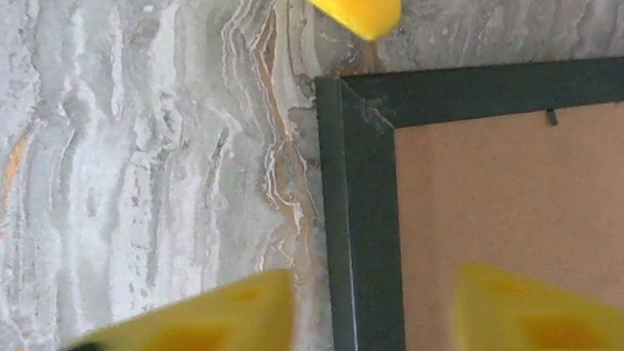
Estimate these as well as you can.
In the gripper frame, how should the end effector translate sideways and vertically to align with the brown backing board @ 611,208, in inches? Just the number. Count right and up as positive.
[4.2, -2.3]
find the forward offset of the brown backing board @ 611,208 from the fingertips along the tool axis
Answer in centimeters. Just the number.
10.3
